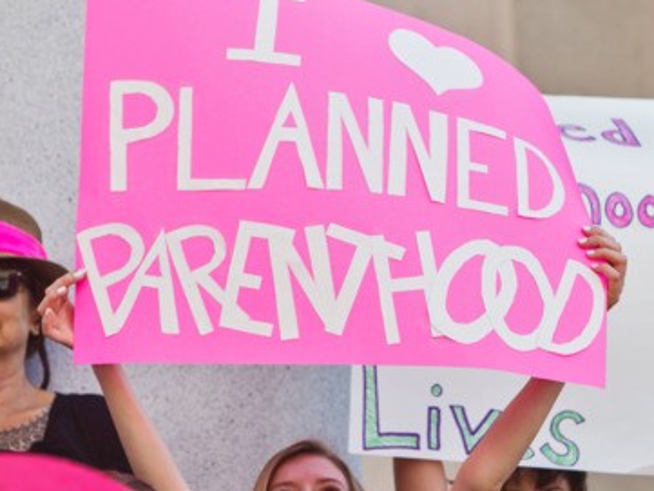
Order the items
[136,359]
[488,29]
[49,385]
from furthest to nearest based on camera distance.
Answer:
[488,29] > [49,385] > [136,359]

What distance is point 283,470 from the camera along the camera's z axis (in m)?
11.7

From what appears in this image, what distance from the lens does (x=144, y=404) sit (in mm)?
12641

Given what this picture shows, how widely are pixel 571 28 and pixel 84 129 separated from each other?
937 centimetres

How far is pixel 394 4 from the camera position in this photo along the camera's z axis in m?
20.4

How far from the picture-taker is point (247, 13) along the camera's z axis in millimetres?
11474

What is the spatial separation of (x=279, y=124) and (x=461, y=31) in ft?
29.1

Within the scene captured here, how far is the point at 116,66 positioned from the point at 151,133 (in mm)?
184

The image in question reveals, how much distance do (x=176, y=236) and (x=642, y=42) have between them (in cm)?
997

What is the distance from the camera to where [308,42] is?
11504mm

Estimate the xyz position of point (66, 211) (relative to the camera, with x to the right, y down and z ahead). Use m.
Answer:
(-0.65, -0.09, 12.82)

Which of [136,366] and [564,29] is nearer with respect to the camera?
[136,366]

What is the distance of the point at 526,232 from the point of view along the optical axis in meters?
11.6

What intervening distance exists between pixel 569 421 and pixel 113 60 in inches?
79.3

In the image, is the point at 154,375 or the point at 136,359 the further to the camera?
the point at 154,375

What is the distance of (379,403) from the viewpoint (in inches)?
493

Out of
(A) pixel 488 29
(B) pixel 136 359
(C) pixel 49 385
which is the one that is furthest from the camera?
(A) pixel 488 29

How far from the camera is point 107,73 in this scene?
1112 cm

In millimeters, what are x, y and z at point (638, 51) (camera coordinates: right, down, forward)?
(1252, -779, 20672)

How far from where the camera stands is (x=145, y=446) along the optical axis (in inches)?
436

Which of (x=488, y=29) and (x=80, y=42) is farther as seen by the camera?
(x=488, y=29)

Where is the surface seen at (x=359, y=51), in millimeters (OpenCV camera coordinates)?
(73, -437, 11589)

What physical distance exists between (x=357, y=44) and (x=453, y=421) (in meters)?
1.36
